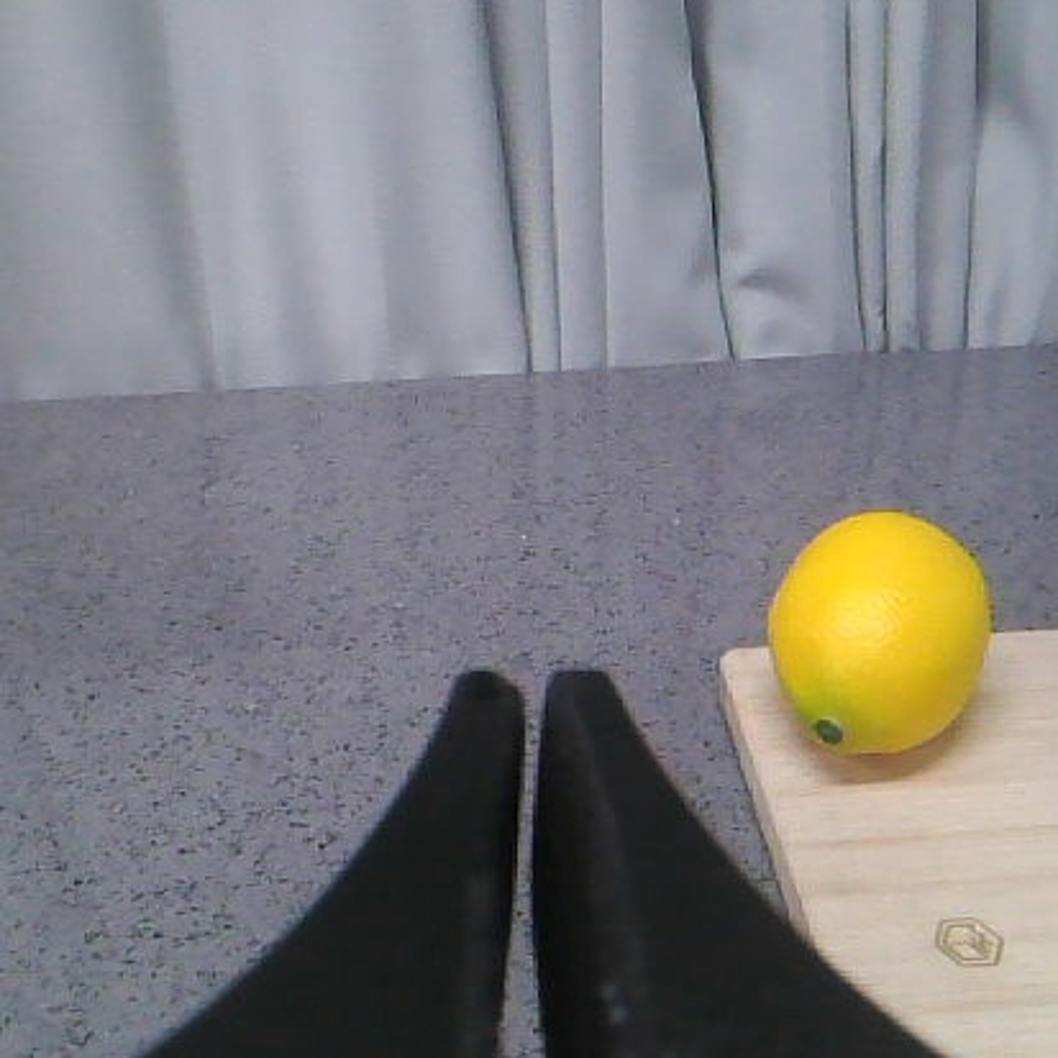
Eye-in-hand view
From this photo, how wide is the lemon? No need to be exact. -> 3 inches
Please report the distance between the lens and the lemon. No need to be exact. -> 15 inches
